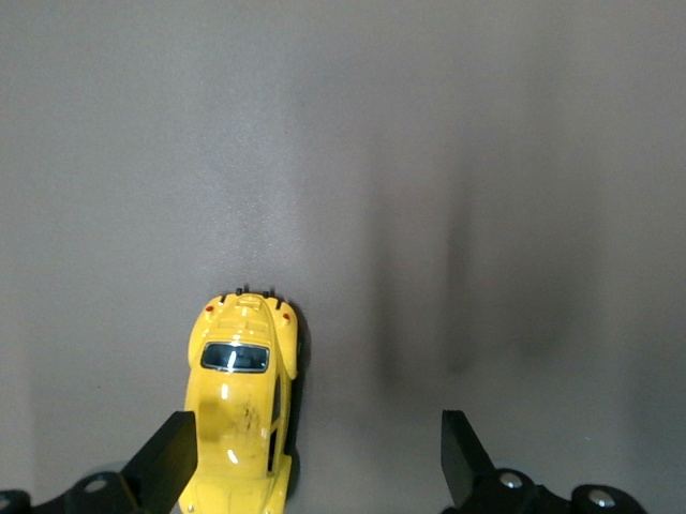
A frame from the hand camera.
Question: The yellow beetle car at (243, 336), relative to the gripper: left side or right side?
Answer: left

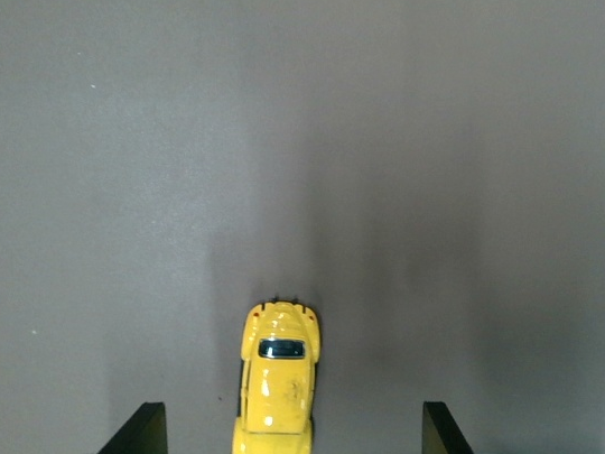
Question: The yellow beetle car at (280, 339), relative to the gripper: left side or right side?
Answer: left

